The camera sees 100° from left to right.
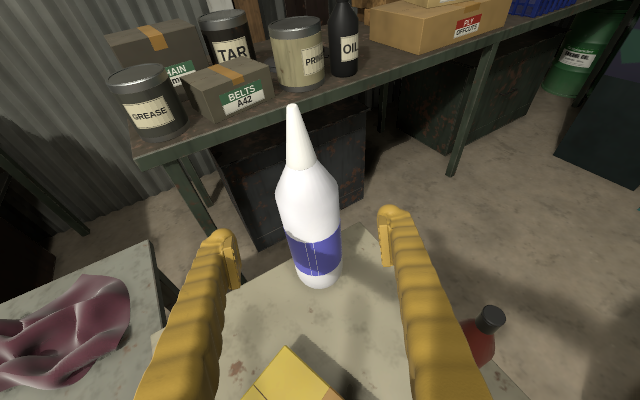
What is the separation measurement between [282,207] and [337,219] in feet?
0.229

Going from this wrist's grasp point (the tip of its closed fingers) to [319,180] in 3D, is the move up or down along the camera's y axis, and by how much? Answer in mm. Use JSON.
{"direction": "up", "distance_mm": 54}

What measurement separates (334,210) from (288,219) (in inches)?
2.04

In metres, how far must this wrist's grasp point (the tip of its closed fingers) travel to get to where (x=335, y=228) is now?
0.097

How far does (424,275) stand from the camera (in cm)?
12.2

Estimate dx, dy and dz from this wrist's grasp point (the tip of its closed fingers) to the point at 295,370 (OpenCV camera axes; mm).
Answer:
(-17, 152, 64)

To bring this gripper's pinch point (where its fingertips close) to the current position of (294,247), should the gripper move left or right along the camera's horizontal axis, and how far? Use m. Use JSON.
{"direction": "left", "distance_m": 0.022}

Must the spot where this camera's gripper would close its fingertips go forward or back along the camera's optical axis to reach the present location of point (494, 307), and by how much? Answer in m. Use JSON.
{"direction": "back", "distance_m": 0.033}

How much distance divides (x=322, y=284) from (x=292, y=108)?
25.5 cm

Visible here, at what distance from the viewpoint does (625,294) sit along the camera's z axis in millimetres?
1138

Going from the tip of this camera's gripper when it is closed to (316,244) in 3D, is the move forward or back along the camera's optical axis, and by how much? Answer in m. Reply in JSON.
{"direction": "forward", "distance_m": 0.089}

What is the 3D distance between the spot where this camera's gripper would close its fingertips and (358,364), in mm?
201

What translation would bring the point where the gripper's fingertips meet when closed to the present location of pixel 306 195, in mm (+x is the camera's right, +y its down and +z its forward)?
(-4, -38, 44)

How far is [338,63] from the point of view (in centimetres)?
91.5

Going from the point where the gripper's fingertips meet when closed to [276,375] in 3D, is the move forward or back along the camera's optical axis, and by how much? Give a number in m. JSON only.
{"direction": "forward", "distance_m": 0.063}

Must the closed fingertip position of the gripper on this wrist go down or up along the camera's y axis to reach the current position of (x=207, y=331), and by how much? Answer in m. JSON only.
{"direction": "down", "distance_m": 0.019}

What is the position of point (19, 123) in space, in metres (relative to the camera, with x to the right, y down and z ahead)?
(-1.450, -0.369, 1.310)

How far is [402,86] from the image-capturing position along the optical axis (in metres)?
1.950

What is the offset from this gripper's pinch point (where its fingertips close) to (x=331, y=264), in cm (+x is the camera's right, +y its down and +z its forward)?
(2.5, 5.2, 13.1)

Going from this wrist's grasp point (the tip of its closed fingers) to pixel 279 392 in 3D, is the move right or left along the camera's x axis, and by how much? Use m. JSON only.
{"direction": "left", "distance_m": 0.033}
